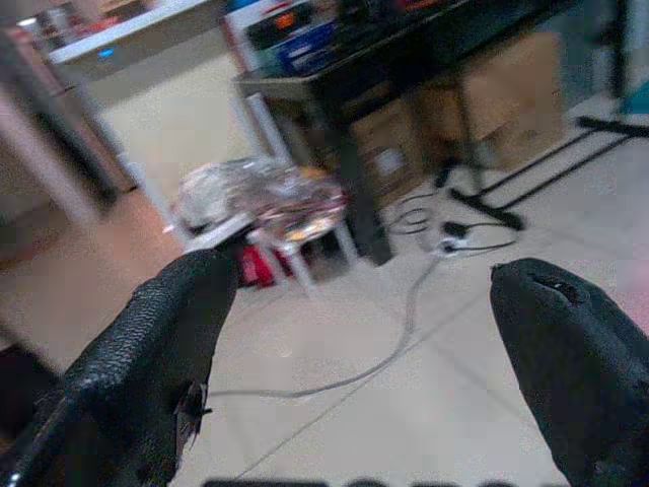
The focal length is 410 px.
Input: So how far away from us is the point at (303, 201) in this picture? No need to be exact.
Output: 126 cm
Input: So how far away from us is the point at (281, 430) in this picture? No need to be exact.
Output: 108 cm
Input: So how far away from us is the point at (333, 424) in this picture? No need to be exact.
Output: 104 cm
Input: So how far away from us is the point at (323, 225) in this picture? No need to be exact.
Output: 129 cm
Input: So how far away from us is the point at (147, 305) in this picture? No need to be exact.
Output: 7 cm
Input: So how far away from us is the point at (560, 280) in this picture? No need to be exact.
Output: 8 cm
